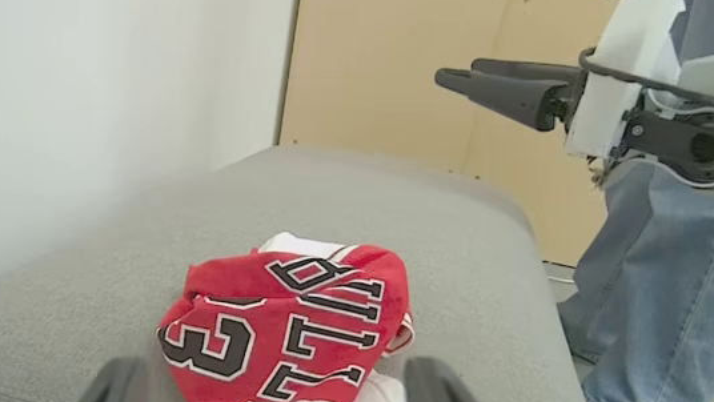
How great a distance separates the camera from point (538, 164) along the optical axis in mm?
1922

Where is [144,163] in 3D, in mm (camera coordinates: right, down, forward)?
(-418, -75, 1261)

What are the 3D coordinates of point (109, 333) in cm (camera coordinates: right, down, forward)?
(-16.5, 8.7, 40.6)

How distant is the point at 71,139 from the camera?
3.308 feet

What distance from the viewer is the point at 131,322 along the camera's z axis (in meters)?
0.419

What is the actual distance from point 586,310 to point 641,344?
0.897 ft

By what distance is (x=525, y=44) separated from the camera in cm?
188.7

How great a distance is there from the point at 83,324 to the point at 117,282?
59 millimetres

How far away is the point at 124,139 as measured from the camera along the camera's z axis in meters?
1.177

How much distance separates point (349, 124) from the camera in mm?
1990

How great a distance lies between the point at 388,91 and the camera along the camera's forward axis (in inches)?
77.50

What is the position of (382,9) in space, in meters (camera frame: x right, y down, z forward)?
(0.066, -0.522, 1.934)

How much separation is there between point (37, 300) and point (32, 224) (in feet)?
1.887

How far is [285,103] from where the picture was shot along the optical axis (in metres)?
1.983

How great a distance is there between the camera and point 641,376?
3.359 feet

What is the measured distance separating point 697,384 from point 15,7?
3.665 feet
